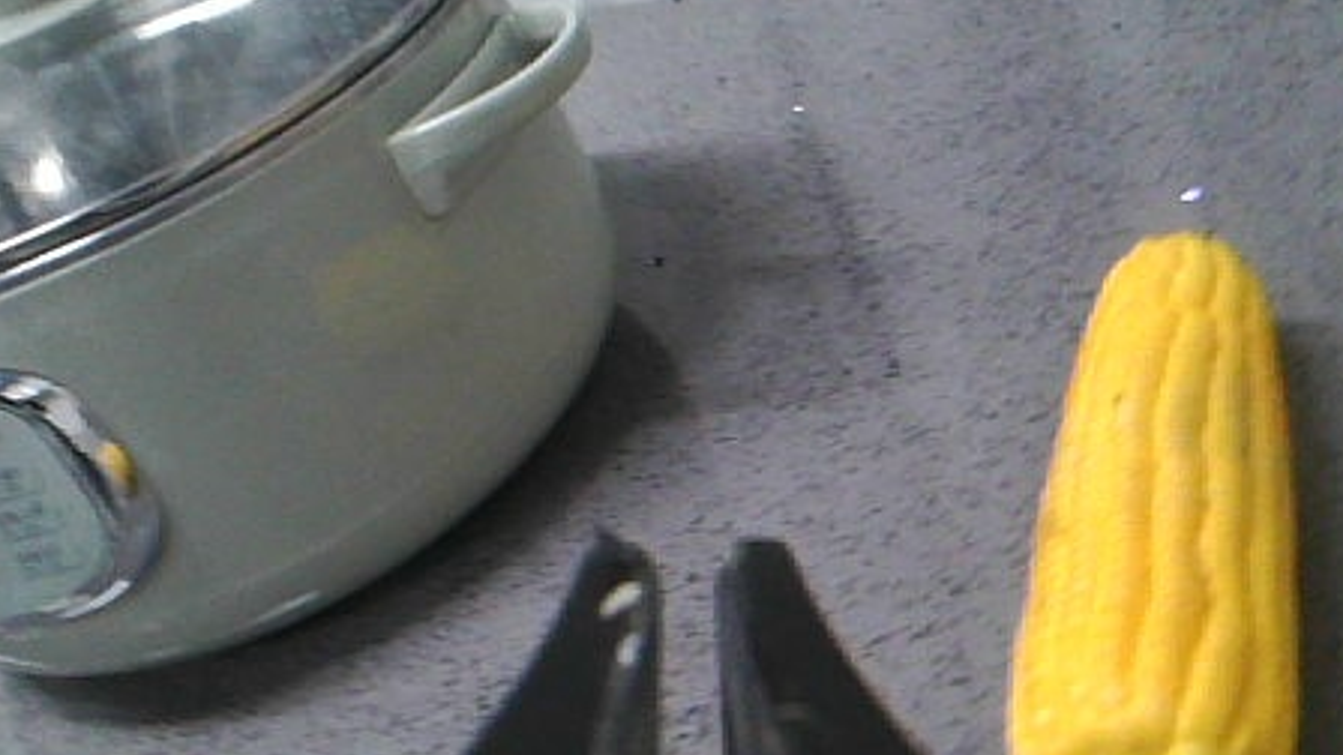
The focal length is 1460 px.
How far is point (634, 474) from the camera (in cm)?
42.1
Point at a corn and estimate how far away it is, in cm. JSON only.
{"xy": [1155, 666], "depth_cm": 24.8}
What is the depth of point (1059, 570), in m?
0.278
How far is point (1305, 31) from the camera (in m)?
0.498
